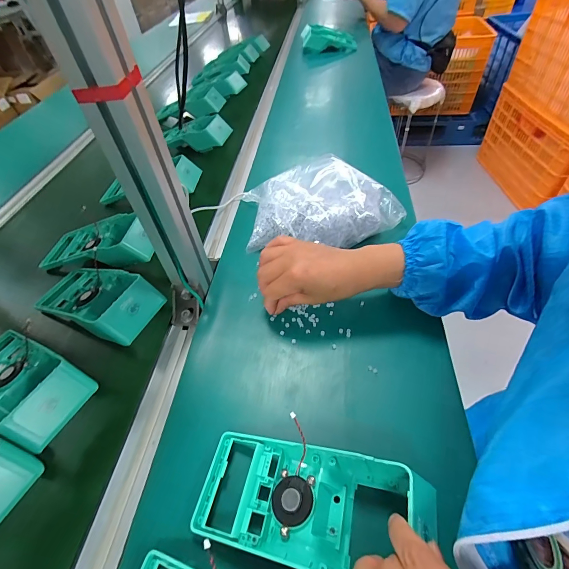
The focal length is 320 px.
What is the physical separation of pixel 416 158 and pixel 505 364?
1448mm

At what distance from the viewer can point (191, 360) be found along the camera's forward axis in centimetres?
38.7

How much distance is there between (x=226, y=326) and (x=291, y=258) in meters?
0.122

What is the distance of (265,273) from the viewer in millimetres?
381

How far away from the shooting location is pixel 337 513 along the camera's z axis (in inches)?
10.51

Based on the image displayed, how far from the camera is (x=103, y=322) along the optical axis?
36.9 cm

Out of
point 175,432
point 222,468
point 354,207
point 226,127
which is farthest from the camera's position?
point 226,127

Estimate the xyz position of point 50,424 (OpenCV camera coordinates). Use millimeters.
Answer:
(-231, 138, 317)

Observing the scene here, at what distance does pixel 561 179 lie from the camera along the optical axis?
139.7 cm

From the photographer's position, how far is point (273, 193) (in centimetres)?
50.5

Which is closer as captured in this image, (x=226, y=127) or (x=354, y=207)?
(x=354, y=207)

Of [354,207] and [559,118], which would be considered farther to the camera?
[559,118]

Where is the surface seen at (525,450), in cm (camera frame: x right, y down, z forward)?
(13.5, 9.3, 18.0)

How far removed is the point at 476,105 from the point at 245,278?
2.345 meters

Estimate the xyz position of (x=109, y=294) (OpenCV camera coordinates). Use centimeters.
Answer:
(-23.5, 1.3, 43.3)

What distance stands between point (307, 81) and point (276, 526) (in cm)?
127.6

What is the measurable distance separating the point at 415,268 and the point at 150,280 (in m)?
0.376

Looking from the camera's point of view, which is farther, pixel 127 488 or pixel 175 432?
pixel 175 432

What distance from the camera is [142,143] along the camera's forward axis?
10.97 inches

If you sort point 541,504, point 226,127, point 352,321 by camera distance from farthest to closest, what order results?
1. point 226,127
2. point 352,321
3. point 541,504

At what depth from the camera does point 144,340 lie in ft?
1.357

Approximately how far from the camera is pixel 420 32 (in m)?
1.361

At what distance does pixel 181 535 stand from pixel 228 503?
0.045 m
